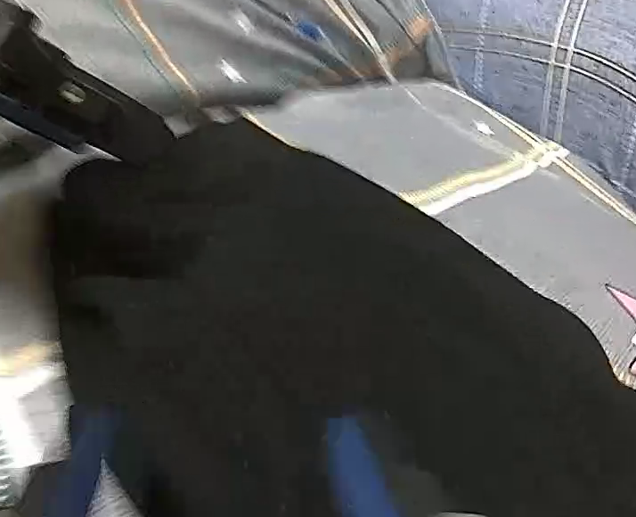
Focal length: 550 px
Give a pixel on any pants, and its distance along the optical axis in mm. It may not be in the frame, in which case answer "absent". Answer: (x=318, y=332), 177 mm
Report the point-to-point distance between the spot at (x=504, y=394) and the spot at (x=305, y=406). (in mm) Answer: 64 mm
